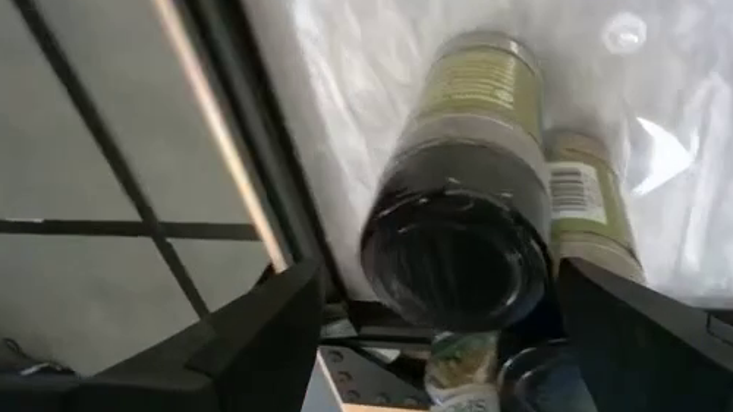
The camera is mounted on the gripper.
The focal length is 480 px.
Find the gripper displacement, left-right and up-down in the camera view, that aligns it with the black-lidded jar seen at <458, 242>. Right: 0.2 centimetres, up: 1.2 centimetres
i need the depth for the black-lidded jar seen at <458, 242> 10.0 centimetres
